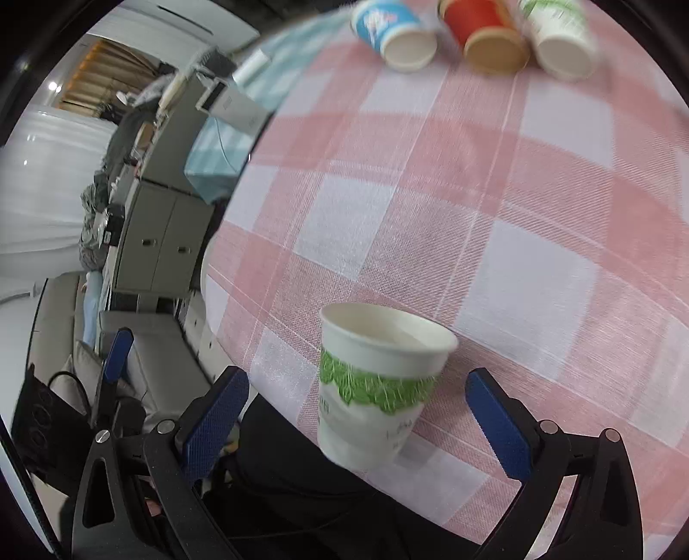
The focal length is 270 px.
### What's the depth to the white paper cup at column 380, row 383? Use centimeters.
10.7

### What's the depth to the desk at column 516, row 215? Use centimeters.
14.1

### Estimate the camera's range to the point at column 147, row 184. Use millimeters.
704

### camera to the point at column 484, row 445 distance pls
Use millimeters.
137

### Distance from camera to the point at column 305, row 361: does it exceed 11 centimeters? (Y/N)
Y.

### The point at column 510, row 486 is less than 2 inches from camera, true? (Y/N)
N.

